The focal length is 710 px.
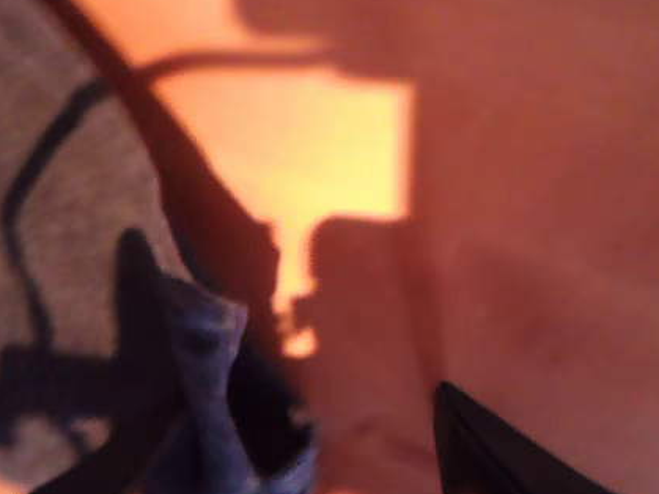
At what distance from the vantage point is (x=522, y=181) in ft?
0.400

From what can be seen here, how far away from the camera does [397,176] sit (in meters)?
0.129

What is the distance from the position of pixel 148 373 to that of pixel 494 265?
3.05 inches

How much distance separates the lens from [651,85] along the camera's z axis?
112 mm

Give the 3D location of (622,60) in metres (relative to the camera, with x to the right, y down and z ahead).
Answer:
(0.045, -0.029, 0.113)

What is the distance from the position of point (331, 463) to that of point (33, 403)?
0.240ft

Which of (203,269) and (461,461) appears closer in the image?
(461,461)

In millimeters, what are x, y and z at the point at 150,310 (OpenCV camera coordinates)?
(-38, 13, 149)

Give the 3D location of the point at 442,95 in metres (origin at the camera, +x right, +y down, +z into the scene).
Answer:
(0.019, -0.026, 0.123)

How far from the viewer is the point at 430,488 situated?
143 millimetres

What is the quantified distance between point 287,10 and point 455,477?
0.279 ft

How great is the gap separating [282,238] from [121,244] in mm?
35

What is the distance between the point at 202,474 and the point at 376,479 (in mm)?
41

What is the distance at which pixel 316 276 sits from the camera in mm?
139

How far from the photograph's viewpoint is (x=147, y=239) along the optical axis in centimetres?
14.5

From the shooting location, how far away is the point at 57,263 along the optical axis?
155 millimetres

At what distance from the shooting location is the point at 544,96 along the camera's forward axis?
0.386 ft

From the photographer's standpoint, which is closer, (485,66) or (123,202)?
(485,66)

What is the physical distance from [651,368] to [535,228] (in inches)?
1.20

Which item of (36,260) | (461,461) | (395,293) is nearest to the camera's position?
(461,461)

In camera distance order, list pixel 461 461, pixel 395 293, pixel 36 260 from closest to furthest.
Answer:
pixel 461 461 → pixel 395 293 → pixel 36 260

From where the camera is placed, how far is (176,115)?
5.53 inches
